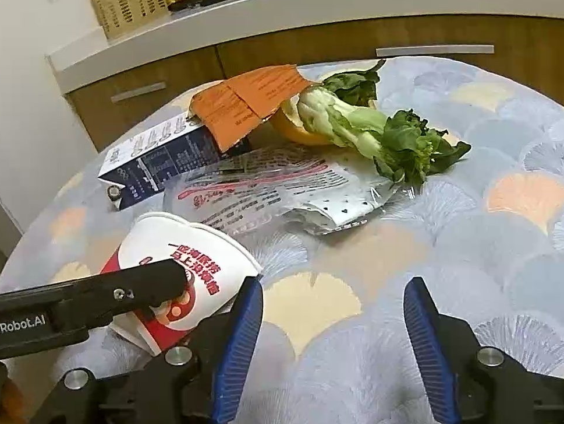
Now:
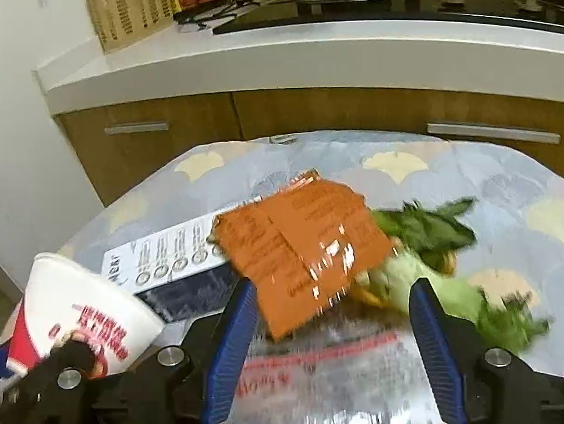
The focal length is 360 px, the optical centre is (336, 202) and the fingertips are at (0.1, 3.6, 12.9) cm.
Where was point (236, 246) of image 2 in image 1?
[203, 107]
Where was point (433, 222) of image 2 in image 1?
[349, 76]
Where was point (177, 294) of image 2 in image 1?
[162, 161]
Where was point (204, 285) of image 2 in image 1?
[181, 150]
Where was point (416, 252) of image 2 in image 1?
[333, 92]
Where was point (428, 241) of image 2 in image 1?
[344, 86]
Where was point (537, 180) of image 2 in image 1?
[466, 73]
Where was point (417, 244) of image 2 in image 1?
[336, 88]
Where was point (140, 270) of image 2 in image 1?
[135, 149]
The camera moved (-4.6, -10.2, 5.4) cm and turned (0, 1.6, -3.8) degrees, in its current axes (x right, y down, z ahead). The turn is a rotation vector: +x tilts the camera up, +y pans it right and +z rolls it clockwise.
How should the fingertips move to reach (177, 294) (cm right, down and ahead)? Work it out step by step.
Same point in image 1: (162, 161)
Lens distortion: too large to triangulate
Depth: about 20.9 cm
Right of the camera: about -10.1 cm
Down from the camera: about 5.9 cm
Offset = (right, down, depth) - fingertips = (-10.1, 5.9, 20.9) - (0.1, 3.6, 12.9) = (-10.2, 2.3, 8.0) cm
Is that point where the fingertips would close? no
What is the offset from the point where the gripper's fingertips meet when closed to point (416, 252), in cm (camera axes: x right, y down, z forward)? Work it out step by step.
Same point in image 1: (333, 92)
Lens distortion: small
Without the rotation = (333, 92) rotated by (0, -1.6, 3.8) degrees = (330, 92)
Parallax in y = 92 - 252 = -160 px
Pixels from centre = 92 - 202 = -110 px
Depth = (focal length * move down - pixels from centre * move ahead) / parallax = (360 * (-10.2) - (-110) * 5.4) / (-160) = (-3672 - (-594)) / (-160) = -3078 / (-160) = 19.2 cm
Right of the camera = (x - centre x) * depth / focal length = (416 - 336) * 19.2 / 360 = 4.3 cm
Down from the camera = (y - centre y) * depth / focal length = (252 - 202) * 19.2 / 360 = 2.7 cm
Offset = (right, down, depth) - fingertips = (4.3, 2.7, 19.2) - (0.1, 3.6, 12.9) = (4.2, -0.9, 6.3) cm
Is that point where the fingertips would close? no
